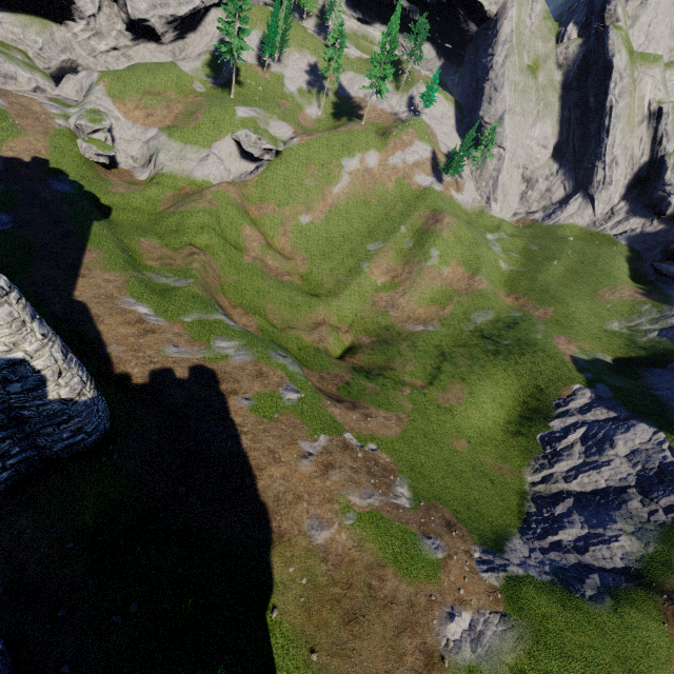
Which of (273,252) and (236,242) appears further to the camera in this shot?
(273,252)

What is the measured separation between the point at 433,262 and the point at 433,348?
1545 centimetres

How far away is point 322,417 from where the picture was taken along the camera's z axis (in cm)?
2556

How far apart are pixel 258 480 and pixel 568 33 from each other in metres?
94.0

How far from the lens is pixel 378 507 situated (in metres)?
20.6

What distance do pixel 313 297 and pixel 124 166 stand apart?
33.2 meters

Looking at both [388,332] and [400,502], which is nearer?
[400,502]

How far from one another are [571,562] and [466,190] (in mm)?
61625

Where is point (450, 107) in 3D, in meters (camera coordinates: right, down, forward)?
(23.24, -47.03, 69.19)

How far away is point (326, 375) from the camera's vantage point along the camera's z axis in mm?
34344

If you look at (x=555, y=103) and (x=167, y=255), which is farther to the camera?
(x=555, y=103)

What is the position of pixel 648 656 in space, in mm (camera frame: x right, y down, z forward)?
(15525, 15946, 16812)

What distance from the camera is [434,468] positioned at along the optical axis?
90.2ft

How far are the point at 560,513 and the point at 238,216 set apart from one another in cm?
4666

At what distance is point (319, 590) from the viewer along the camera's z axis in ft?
52.2

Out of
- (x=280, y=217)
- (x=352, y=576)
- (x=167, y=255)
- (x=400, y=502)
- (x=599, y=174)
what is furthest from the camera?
(x=599, y=174)

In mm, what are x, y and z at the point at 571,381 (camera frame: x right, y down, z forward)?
(25053, 4785, 36031)

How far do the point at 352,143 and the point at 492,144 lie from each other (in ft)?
91.4

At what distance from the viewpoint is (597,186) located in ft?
199

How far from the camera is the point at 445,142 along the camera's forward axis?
66562mm

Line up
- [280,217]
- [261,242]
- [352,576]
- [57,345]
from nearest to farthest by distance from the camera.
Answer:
[57,345]
[352,576]
[261,242]
[280,217]

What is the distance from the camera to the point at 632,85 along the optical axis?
2275 inches

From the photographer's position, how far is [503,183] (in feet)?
212
